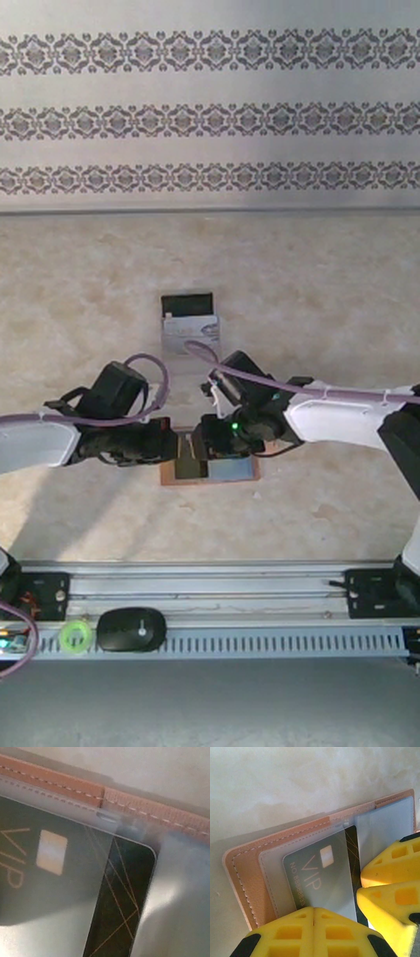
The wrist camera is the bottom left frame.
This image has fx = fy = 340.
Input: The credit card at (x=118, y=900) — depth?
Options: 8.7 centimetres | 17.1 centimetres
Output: 8.7 centimetres
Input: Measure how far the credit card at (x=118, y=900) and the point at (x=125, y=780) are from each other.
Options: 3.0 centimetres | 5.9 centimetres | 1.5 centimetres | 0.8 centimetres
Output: 3.0 centimetres
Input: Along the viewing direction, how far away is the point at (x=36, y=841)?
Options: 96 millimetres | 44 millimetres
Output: 96 millimetres
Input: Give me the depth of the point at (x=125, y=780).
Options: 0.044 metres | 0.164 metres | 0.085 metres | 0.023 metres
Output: 0.085 metres
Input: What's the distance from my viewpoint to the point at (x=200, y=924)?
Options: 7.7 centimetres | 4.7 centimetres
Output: 7.7 centimetres
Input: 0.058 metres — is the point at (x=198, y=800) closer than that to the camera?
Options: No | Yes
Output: No
